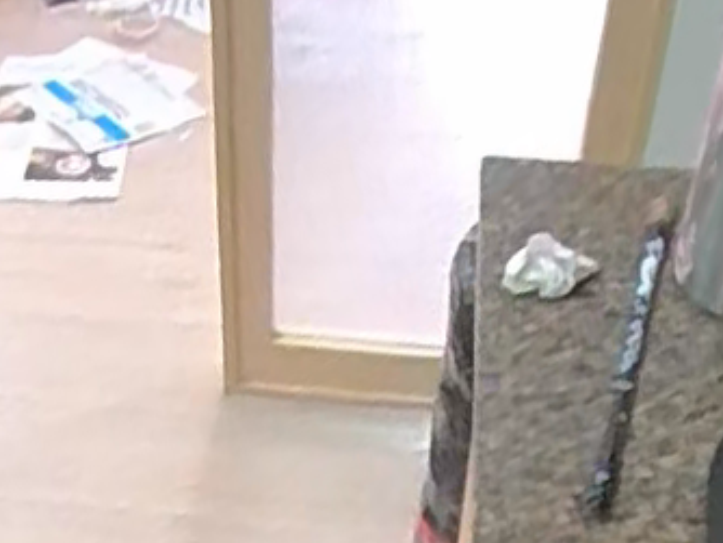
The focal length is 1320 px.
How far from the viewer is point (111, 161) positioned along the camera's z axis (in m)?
2.584

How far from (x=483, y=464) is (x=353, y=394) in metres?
1.360

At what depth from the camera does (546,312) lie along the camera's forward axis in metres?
0.781

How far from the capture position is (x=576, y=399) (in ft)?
2.360

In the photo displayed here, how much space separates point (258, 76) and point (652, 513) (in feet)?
3.386

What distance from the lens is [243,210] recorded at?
5.964ft

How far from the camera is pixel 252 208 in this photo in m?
1.785

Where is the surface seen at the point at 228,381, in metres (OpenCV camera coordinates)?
(-0.202, 0.168, 1.993)

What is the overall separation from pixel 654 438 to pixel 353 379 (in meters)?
1.344

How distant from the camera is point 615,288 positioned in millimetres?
793

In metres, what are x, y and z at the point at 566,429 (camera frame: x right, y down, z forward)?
(0.106, 0.083, 0.701)

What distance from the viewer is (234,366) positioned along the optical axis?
201.2 cm

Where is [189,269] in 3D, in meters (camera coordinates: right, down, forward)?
(-0.304, -0.004, 2.316)

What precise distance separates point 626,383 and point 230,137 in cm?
106.0

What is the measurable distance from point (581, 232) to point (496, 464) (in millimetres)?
216

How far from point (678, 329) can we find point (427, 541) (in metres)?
0.622

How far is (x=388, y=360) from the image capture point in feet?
6.663

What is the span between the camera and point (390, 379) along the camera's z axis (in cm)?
202.3
